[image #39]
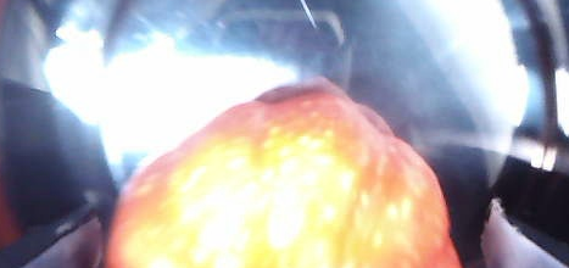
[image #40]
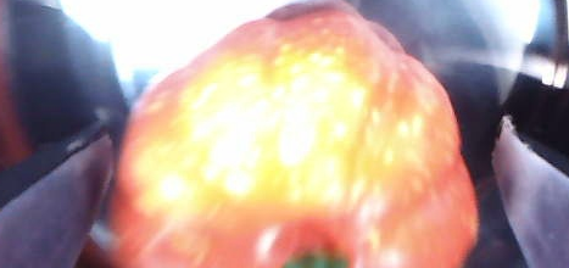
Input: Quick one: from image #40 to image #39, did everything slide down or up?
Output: down
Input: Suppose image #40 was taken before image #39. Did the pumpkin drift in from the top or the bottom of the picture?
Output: the top
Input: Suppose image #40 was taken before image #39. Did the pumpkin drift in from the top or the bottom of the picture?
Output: the top
